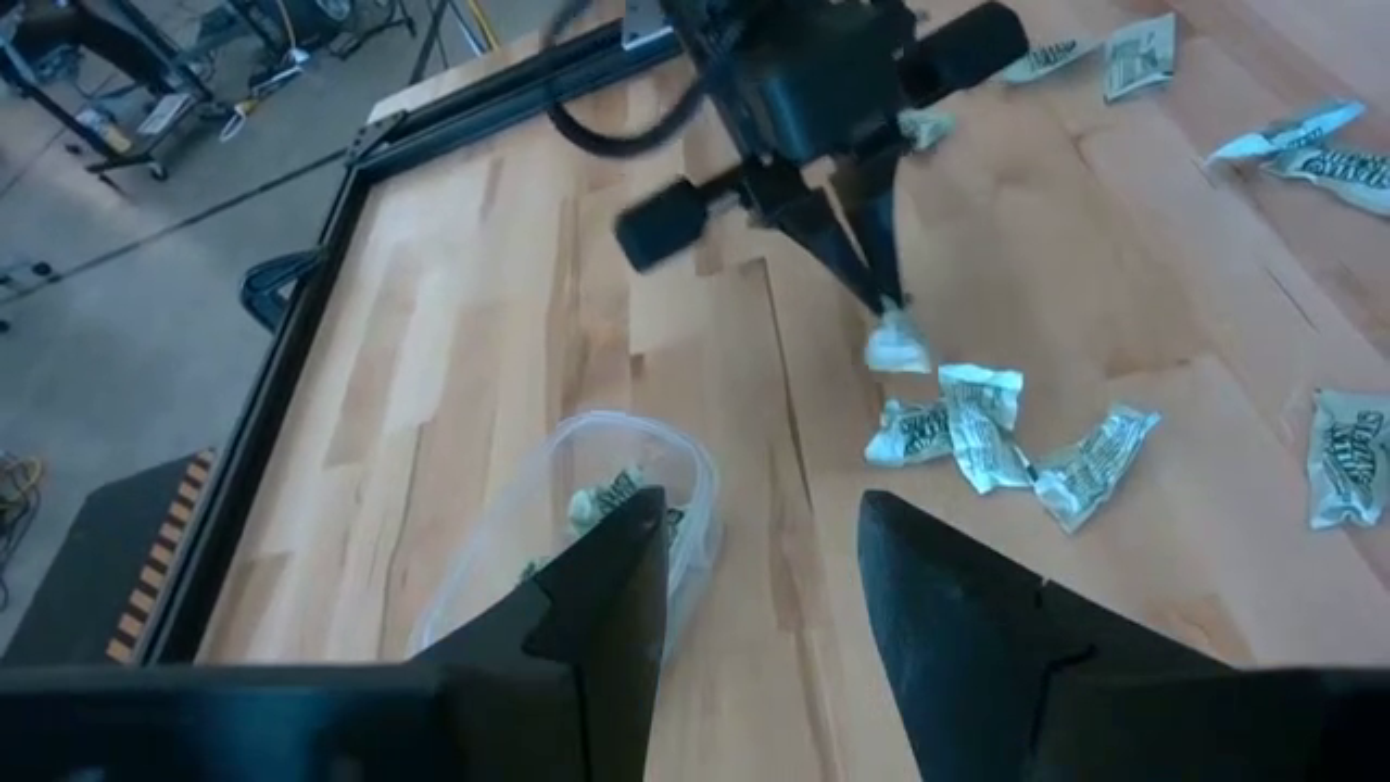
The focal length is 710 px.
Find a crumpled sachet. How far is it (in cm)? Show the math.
Pixel: (895, 344)
Endpoints: (898, 309), (898, 372)
Apparent span = 372 - 309 = 63 px
True span ~ 2.9 cm
Depth = focal length * true span / apparent span = 710 * 2.9 / 63 = 32.7 cm
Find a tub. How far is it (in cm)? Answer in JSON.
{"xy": [652, 459], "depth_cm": 35.5}
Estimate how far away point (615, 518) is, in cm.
9.5
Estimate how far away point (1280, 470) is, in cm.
24.8
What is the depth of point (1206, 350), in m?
0.28
